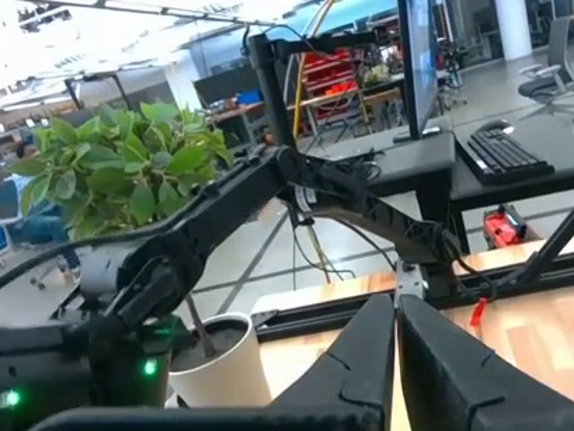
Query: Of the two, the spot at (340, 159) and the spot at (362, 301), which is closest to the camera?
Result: The spot at (362, 301)
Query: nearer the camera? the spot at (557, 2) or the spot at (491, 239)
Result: The spot at (491, 239)
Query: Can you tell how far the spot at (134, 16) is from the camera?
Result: Approximately 5.57 m
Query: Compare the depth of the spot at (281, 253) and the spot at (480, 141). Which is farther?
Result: The spot at (281, 253)
